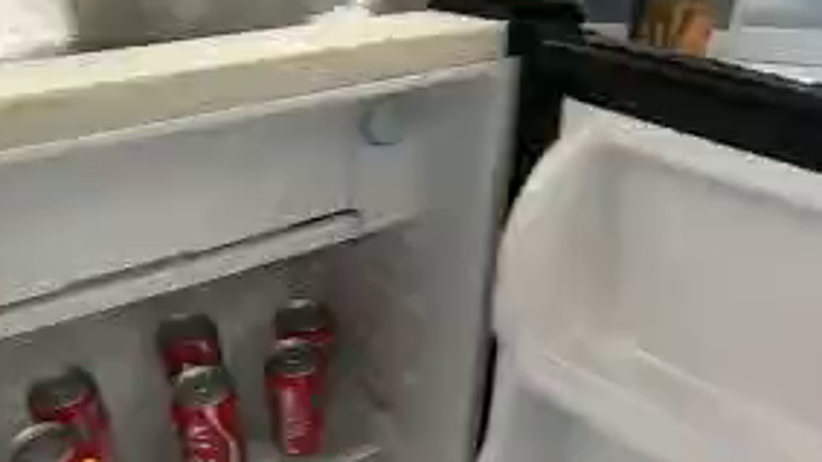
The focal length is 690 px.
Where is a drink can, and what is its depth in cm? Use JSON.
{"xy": [294, 367], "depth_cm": 61.4}
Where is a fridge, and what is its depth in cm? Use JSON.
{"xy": [605, 265], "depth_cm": 41.0}
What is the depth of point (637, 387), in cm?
40.4
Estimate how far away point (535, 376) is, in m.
0.413
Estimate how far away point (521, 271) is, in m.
0.383
